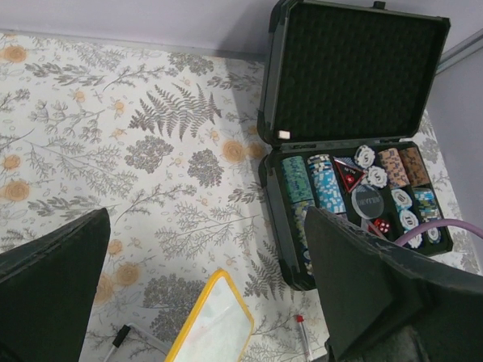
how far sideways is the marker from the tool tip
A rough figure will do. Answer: right by 13 centimetres
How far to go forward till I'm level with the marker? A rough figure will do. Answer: 8 centimetres
